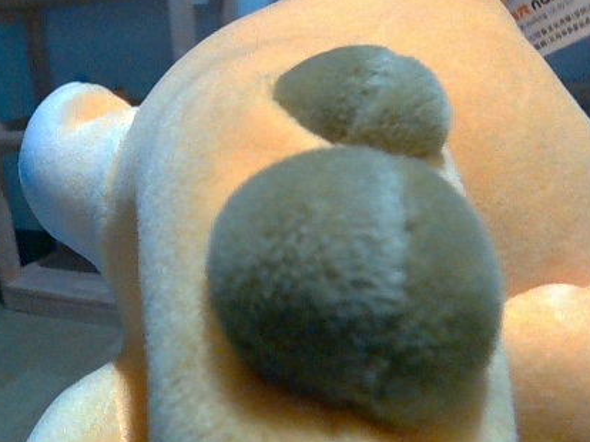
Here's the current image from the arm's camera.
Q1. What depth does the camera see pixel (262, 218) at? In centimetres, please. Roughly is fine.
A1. 7 centimetres

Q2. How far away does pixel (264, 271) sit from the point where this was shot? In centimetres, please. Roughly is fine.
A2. 7 centimetres

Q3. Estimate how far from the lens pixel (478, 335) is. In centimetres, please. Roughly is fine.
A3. 8 centimetres

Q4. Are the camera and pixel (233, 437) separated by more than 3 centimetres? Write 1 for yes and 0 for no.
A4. 1

